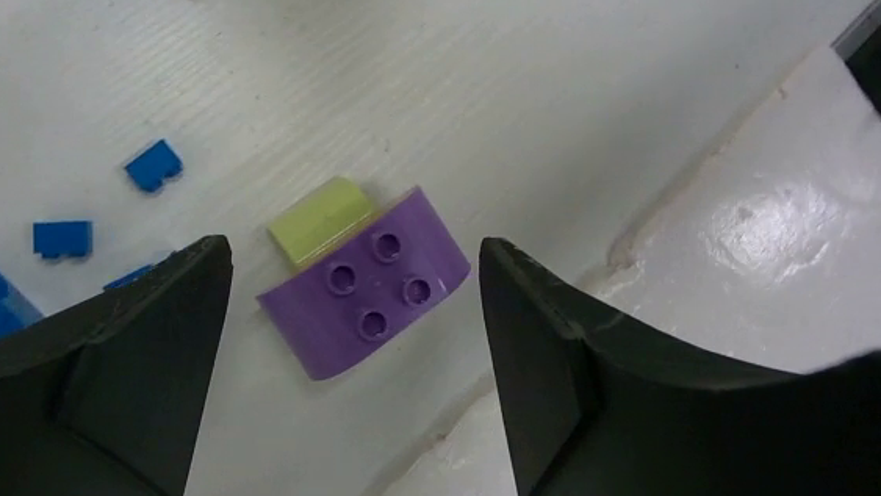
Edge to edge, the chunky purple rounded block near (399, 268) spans 3.0 centimetres.
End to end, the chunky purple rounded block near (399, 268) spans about 6.0 centimetres.
